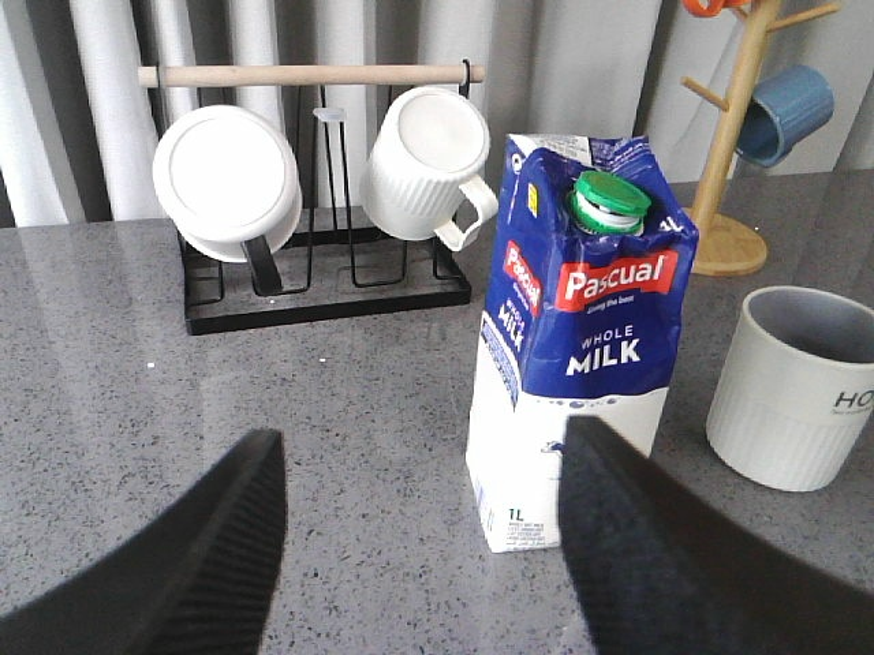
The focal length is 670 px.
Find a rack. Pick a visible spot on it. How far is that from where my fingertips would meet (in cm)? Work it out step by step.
Where the fingertips would meet: pixel (434, 491), depth ≈ 11.6 cm
Rack: pixel (337, 269), depth ≈ 58.5 cm
Forward = object depth - fingertip depth = 58.5 - 11.6 = 46.9 cm
Right of the fingertips ≈ -8.6 cm
Down from the fingertips ≈ -6.0 cm
Straight-line distance = √(forward² + right² + down²) = √(46.9² + (-8.6)² + (-6.0)²) = 48.1 cm
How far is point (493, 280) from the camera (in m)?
0.335
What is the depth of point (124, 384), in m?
0.450
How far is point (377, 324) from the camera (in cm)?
52.3
